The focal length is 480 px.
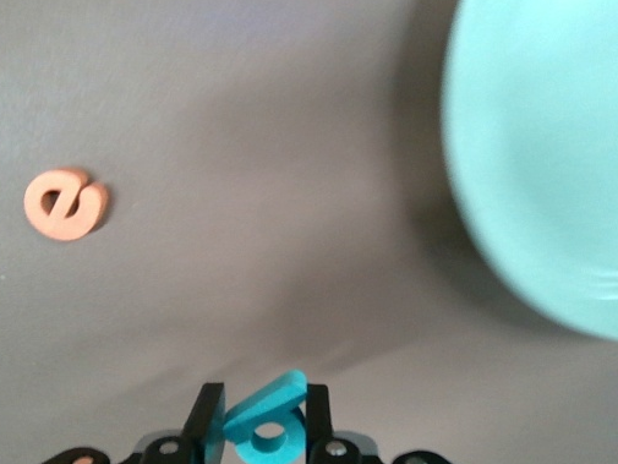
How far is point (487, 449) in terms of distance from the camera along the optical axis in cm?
22.7

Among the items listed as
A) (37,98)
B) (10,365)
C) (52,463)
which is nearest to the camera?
(52,463)

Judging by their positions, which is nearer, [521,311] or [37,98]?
[37,98]

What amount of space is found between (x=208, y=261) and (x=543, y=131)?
0.455 feet

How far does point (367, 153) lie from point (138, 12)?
95 millimetres

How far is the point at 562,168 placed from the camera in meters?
0.188

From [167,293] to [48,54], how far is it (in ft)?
0.314

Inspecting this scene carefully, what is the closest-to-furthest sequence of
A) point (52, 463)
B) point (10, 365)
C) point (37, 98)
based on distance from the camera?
1. point (52, 463)
2. point (37, 98)
3. point (10, 365)

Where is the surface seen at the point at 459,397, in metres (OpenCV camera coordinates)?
(0.069, 0.076, 0.217)

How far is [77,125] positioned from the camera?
0.551 feet

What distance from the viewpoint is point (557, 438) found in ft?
0.753

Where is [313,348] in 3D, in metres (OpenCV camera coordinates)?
(0.002, 0.050, 0.202)

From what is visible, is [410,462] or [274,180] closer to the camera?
[410,462]

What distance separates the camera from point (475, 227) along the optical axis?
6.51 inches

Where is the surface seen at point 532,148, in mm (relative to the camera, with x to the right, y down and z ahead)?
(86, -32, 183)

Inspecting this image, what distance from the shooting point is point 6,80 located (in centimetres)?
16.1

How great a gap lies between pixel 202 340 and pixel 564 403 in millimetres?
172

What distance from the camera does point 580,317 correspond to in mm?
186

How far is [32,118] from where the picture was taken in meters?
0.166

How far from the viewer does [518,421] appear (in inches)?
8.83

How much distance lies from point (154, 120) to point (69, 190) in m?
0.039

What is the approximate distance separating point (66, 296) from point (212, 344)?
6.1 cm
